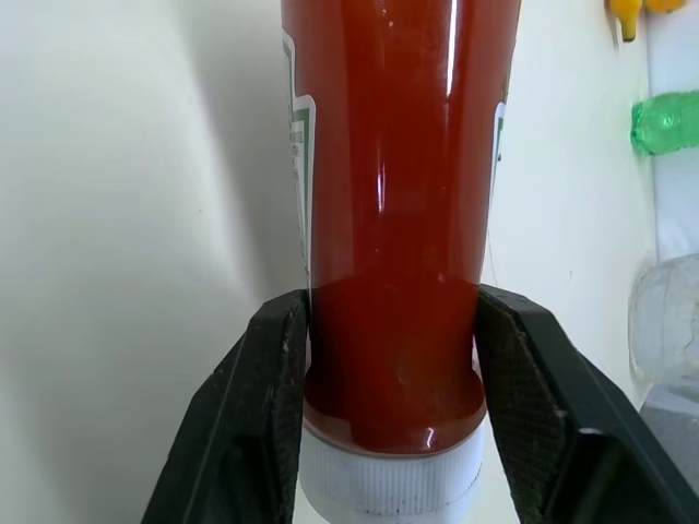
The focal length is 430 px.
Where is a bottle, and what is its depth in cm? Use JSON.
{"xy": [663, 120], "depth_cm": 43.5}
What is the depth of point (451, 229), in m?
0.077
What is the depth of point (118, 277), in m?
0.106
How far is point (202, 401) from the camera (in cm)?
6.4
